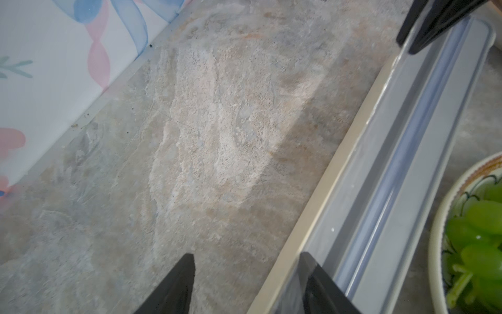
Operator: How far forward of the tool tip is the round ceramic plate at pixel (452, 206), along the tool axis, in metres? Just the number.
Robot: 0.035
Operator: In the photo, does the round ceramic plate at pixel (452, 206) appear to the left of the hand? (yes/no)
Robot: No
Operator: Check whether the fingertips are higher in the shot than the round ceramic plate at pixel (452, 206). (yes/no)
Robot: No
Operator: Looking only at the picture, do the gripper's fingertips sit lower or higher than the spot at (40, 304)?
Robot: Higher
